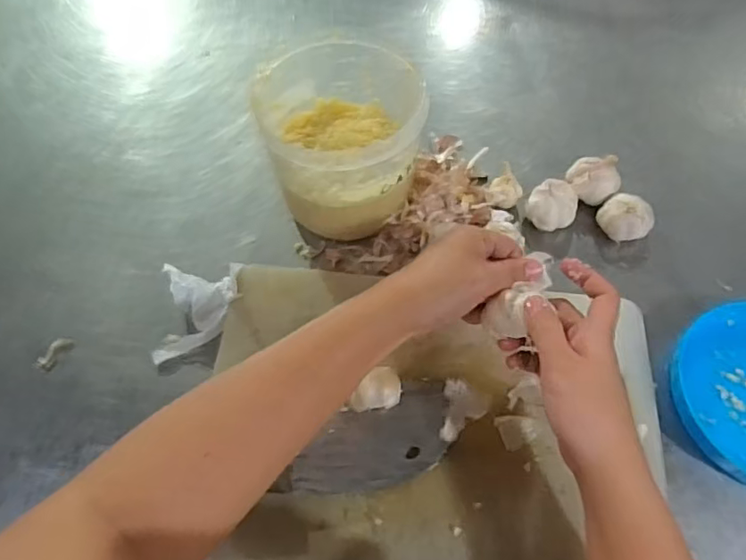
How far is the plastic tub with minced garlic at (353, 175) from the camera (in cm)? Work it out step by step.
Opposite edges: (339, 39), (339, 240)
Physical size ~ 17.8 cm
Apparent size = 240 - 39 = 201 px
Focal length ~ 550 px
Distance from the camera = focal length * physical size / apparent size = 550 * 17.8 / 201 = 48.7 cm
